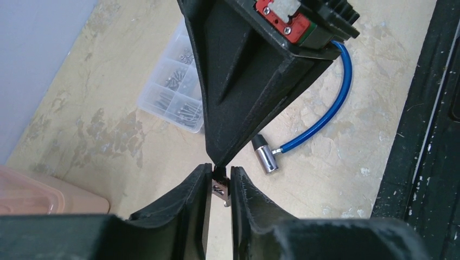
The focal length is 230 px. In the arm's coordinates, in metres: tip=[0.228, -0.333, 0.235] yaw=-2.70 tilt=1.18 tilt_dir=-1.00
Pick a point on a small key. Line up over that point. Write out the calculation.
Small key: at (221, 190)
Going straight down, the gripper lands at: (221, 170)
Gap right in the image ≈ -0.003 m
Gap up in the image ≈ -0.012 m
Image right, in the arm's axes = (cos(yaw), sin(yaw)) = (cos(-2.70), sin(-2.70)) = (-0.904, -0.427)
Image up, in the arm's axes = (-sin(yaw), cos(yaw)) = (0.427, -0.904)
Move = gap right × image right + gap up × image up = -0.003 × (-0.904, -0.427) + (-0.012) × (0.427, -0.904) = (-0.002, 0.012) m
New position = tip + move = (0.228, -0.333) + (-0.002, 0.012) = (0.226, -0.321) m
Distance to move = √((-0.002)² + 0.012²) = 0.012 m
Lined up to begin with (within 0.02 m)? 0.012 < 0.02, so yes
